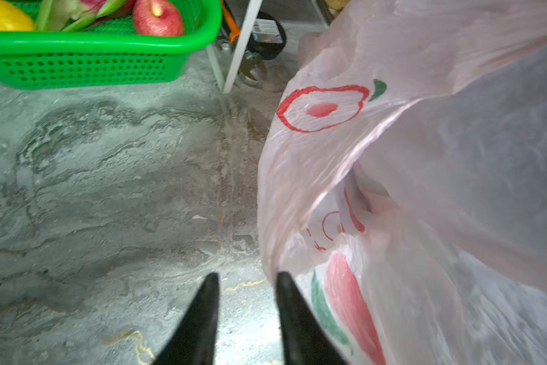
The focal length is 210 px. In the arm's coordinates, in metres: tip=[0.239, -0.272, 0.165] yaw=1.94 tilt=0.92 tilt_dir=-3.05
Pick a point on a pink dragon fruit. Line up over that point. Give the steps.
Pink dragon fruit: at (82, 5)
Spot straight below the gripper: (200, 272)
Gap right in the image ≈ -0.154 m
Gap up in the image ≈ 0.250 m
Image right, in the arm's axes = (cos(yaw), sin(yaw)) = (cos(1.94), sin(1.94)) = (-0.361, 0.933)
Image up, in the arm's axes = (-sin(yaw), cos(yaw)) = (-0.933, -0.361)
Move = gap right × image right + gap up × image up = -0.154 × (-0.361, 0.933) + 0.250 × (-0.933, -0.361) = (-0.178, -0.234) m
Target = tip + move = (0.239, -0.272) + (-0.178, -0.234) = (0.061, -0.506) m
Length of the move = √((-0.178)² + (-0.234)²) = 0.294 m
Lined up to begin with (within 0.02 m)? 0.294 ≥ 0.02, so no
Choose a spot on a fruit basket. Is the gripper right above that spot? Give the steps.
Fruit basket: at (124, 65)
Spot straight below the gripper: (200, 272)
Gap right in the image ≈ -0.102 m
Gap up in the image ≈ 0.188 m
Image right, in the arm's axes = (cos(yaw), sin(yaw)) = (cos(1.94), sin(1.94)) = (-0.361, 0.933)
Image up, in the arm's axes = (-sin(yaw), cos(yaw)) = (-0.933, -0.361)
Move = gap right × image right + gap up × image up = -0.102 × (-0.361, 0.933) + 0.188 × (-0.933, -0.361) = (-0.139, -0.163) m
Target = tip + move = (0.239, -0.272) + (-0.139, -0.163) = (0.100, -0.435) m
Length of the move = √((-0.139)² + (-0.163)²) = 0.214 m
Lined up (within 0.02 m)? 0.214 ≥ 0.02, so no
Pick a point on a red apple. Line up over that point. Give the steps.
Red apple: at (158, 18)
Spot straight below the gripper: (200, 272)
Gap right in the image ≈ -0.078 m
Gap up in the image ≈ 0.258 m
Image right, in the arm's axes = (cos(yaw), sin(yaw)) = (cos(1.94), sin(1.94)) = (-0.361, 0.933)
Image up, in the arm's axes = (-sin(yaw), cos(yaw)) = (-0.933, -0.361)
Move = gap right × image right + gap up × image up = -0.078 × (-0.361, 0.933) + 0.258 × (-0.933, -0.361) = (-0.213, -0.166) m
Target = tip + move = (0.239, -0.272) + (-0.213, -0.166) = (0.026, -0.438) m
Length of the move = √((-0.213)² + (-0.166)²) = 0.270 m
Lined up to begin with (within 0.02 m)? 0.270 ≥ 0.02, so no
